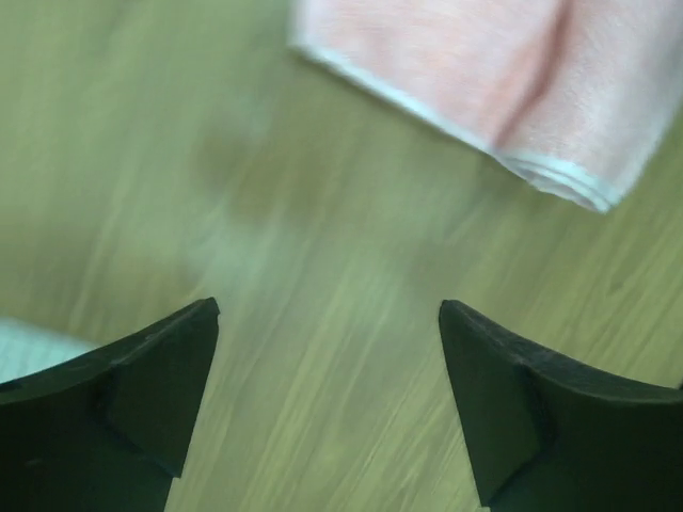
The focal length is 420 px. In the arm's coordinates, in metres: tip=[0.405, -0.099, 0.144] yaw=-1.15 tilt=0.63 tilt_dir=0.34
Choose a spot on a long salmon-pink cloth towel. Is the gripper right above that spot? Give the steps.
Long salmon-pink cloth towel: at (562, 88)
Where the gripper would land: (324, 236)
Gap right in the image ≈ 0.131 m
Gap up in the image ≈ 0.087 m
Image right, in the arm's axes = (cos(yaw), sin(yaw)) = (cos(-1.15), sin(-1.15)) = (0.408, -0.913)
Image up, in the arm's axes = (-sin(yaw), cos(yaw)) = (0.913, 0.408)
Move = gap right × image right + gap up × image up = 0.131 × (0.408, -0.913) + 0.087 × (0.913, 0.408) = (0.133, -0.084) m
New position = tip + move = (0.405, -0.099) + (0.133, -0.084) = (0.538, -0.183) m
Length of the move = √(0.133² + (-0.084)²) = 0.157 m
Lined up (within 0.02 m)? 0.157 ≥ 0.02, so no
